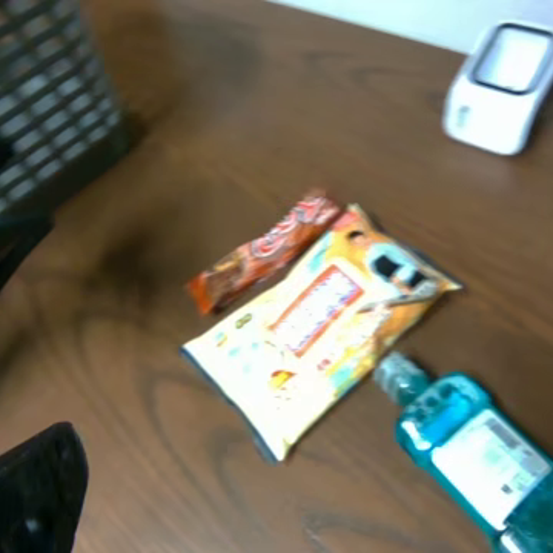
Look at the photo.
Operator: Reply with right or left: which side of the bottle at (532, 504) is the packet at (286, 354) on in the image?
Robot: Left
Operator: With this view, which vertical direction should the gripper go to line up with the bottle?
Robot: Down
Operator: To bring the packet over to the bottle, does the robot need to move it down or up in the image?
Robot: Down
